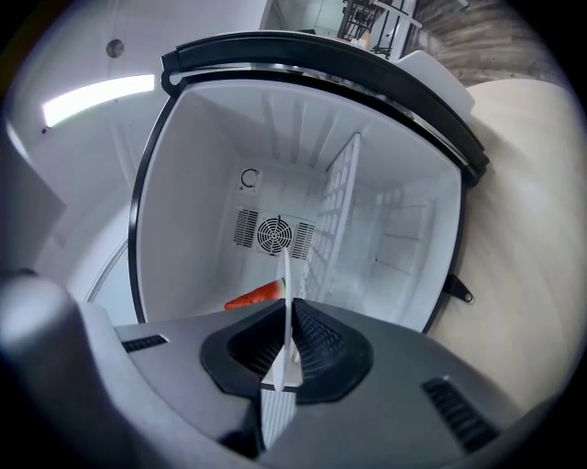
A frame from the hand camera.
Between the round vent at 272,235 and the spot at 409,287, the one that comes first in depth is the spot at 409,287.
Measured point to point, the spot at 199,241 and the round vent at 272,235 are 15.7 cm apart.
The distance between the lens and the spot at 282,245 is 32.5 cm.
